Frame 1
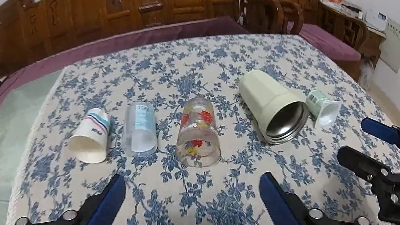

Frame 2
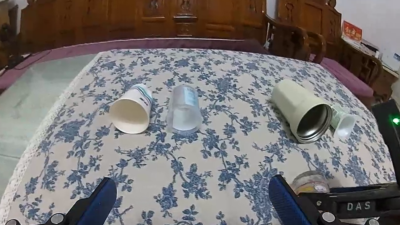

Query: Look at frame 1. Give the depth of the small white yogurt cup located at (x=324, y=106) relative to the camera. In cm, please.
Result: 29.9 cm
